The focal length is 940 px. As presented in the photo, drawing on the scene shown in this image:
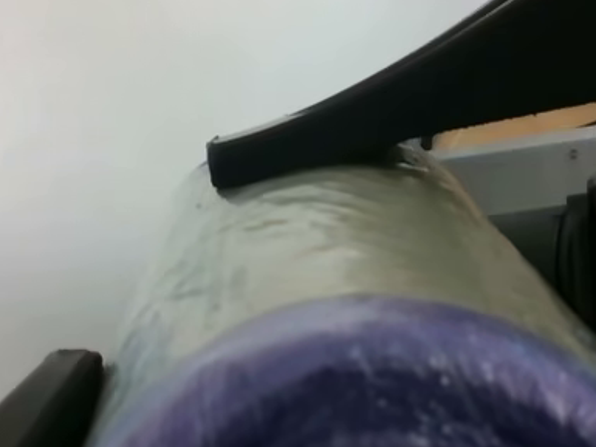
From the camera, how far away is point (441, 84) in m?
0.140

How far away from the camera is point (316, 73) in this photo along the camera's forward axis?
536mm

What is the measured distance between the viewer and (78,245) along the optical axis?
0.404 meters

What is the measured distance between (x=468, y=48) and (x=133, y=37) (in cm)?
31.7

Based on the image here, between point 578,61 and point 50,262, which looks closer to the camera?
point 578,61

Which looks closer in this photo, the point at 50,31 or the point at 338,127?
the point at 338,127

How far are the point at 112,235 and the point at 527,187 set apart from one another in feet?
1.439

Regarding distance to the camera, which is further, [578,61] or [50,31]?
[50,31]

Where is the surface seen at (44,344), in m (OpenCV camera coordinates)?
(-0.103, 0.049, 0.388)

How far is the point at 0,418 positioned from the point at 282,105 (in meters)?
0.421

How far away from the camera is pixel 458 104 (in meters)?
0.140

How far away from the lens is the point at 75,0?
410mm

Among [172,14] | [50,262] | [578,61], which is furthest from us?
[172,14]

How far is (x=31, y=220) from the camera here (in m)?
0.386

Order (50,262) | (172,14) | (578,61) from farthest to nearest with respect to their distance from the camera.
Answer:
1. (172,14)
2. (50,262)
3. (578,61)

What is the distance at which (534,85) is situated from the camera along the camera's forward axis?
0.139 meters

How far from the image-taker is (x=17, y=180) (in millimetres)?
383

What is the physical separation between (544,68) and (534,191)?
641 millimetres

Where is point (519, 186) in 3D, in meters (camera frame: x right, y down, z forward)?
(0.181, -0.030, 0.767)

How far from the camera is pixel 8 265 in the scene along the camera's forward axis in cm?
37.6

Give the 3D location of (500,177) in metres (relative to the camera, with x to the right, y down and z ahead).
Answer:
(0.167, -0.038, 0.775)

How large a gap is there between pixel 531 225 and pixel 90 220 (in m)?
0.191

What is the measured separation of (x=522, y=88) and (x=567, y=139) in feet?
2.114
